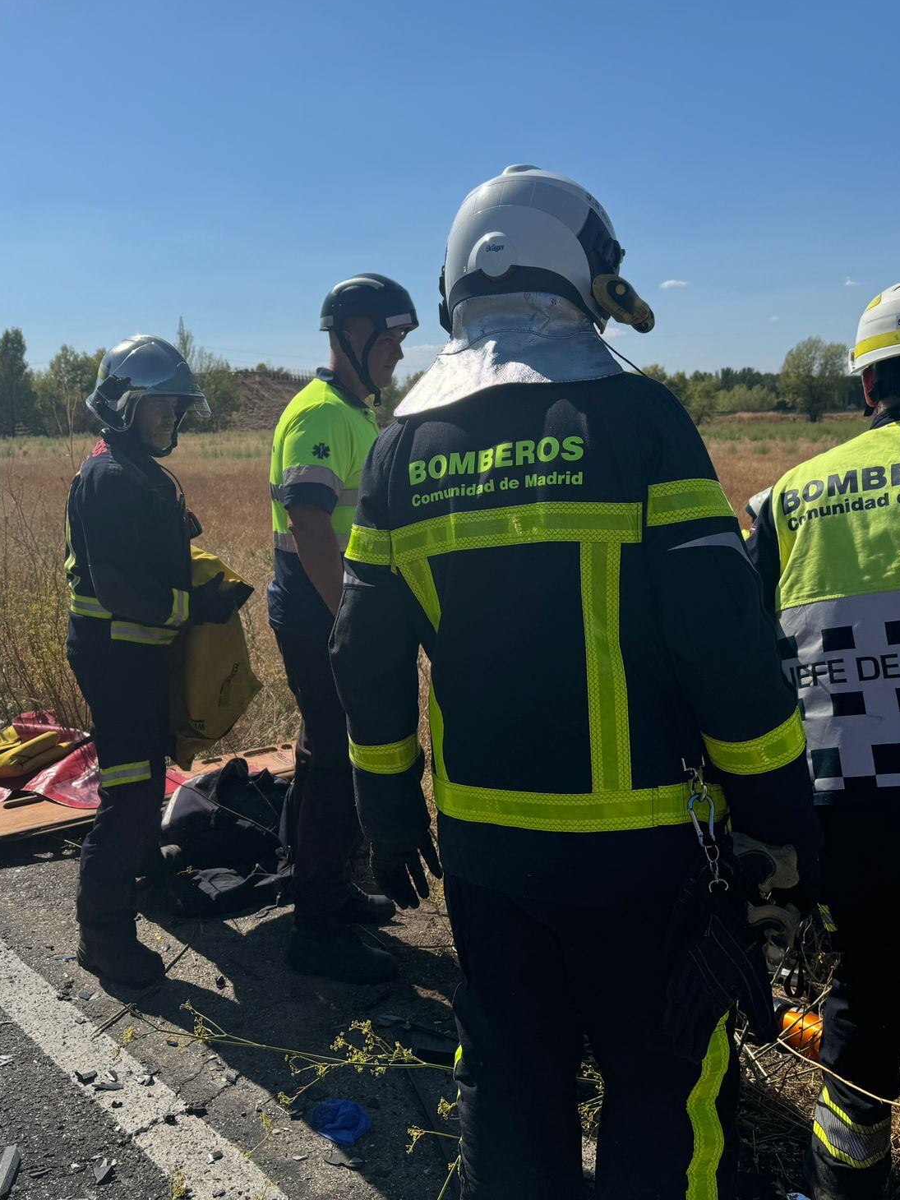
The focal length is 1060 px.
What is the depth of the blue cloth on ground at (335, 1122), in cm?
298.2
